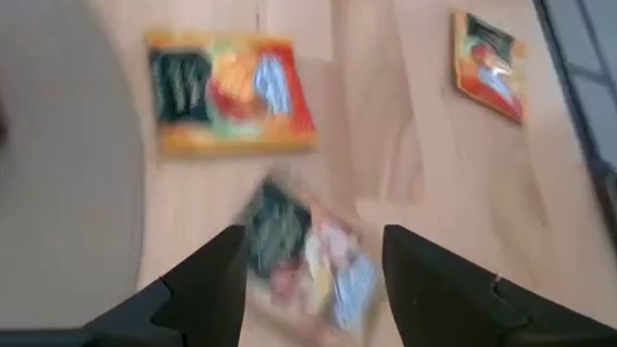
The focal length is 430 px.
depth to the pale sachet @ (307, 260)	190 mm
est. distance the spot at (81, 243) to the spot at (192, 243)	41 mm
the spot at (511, 40) depth estimate	330 mm
distance to the spot at (157, 132) minus distance to the spot at (81, 243)	29 mm
z offset the spot at (592, 212) from the spot at (192, 243)	127 mm
depth of the spot at (599, 214)	301 mm
measured depth of the spot at (516, 175)	278 mm
